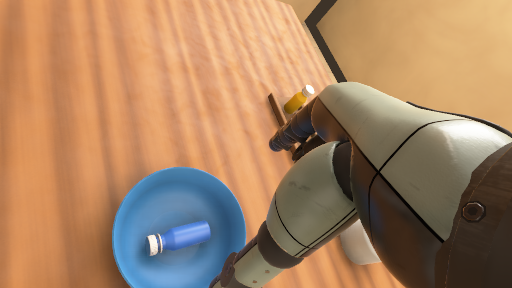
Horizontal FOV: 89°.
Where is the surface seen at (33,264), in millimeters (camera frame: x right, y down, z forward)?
(-217, 118, 257)

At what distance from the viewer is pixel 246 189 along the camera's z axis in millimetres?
426

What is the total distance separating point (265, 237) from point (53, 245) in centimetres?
27.6

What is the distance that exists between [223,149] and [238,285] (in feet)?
1.06

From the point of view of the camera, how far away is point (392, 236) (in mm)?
62

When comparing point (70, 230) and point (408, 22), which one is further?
point (408, 22)

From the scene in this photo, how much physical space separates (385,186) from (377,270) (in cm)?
52.6

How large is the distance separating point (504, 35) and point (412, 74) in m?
0.56

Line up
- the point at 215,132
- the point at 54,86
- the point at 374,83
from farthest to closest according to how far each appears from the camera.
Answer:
1. the point at 374,83
2. the point at 215,132
3. the point at 54,86

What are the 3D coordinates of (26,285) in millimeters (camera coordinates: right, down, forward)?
(-216, 133, 247)

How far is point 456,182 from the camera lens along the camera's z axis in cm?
5.4

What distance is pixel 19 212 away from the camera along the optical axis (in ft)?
0.88

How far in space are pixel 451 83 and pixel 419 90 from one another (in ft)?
0.70

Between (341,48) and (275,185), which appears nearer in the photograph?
(275,185)

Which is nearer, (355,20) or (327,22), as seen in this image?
(355,20)

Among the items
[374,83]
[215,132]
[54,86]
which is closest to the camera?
[54,86]

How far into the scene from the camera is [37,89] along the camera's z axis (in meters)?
0.33

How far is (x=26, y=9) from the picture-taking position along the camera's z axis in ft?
1.23

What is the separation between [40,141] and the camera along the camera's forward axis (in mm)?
308

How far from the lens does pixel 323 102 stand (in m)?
0.12

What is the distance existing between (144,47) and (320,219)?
1.519 feet

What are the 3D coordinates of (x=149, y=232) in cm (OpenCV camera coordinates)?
(-12.8, 10.7, 31.7)

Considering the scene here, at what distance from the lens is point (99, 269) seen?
0.922ft
